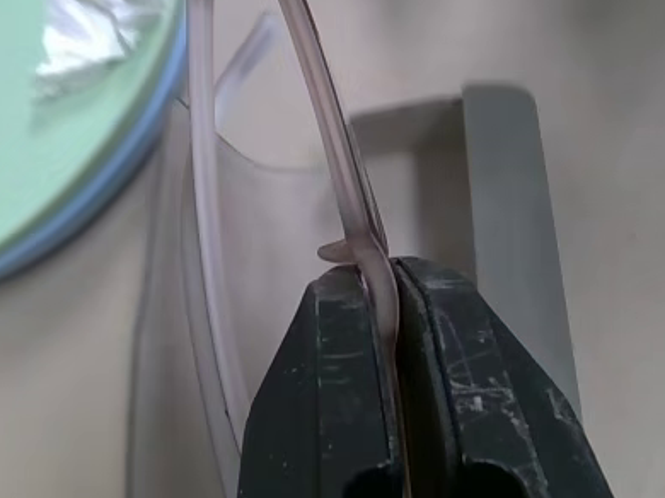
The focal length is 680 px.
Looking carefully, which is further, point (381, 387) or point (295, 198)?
point (295, 198)

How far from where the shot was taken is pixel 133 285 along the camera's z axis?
0.21 m

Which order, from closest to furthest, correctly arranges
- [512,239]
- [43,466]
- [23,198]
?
1. [512,239]
2. [43,466]
3. [23,198]

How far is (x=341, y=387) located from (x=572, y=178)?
0.14 meters

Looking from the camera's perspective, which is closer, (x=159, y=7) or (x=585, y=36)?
(x=585, y=36)

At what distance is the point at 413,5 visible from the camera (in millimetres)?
217

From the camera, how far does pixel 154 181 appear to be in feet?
0.72

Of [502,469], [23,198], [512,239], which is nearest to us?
[502,469]

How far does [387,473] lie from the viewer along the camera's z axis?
0.208ft

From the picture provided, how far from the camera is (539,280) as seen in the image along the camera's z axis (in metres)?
0.15

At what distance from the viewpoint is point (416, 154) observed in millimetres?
198

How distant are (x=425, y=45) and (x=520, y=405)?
0.16 m

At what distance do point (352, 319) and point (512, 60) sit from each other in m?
0.14

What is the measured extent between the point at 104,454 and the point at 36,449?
2.4 centimetres

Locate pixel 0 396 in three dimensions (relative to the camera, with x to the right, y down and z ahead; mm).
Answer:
(-105, 47, 209)

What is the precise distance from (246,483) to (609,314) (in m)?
0.13

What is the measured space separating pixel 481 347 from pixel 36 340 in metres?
0.18

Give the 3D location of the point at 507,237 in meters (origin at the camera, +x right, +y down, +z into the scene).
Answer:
(0.040, -0.003, 0.157)

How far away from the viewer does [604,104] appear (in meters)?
0.19

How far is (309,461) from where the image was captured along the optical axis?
64 millimetres

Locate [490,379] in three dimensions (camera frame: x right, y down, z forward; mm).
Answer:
(16, 14, 71)

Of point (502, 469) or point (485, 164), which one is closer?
point (502, 469)

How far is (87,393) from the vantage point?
0.655 ft
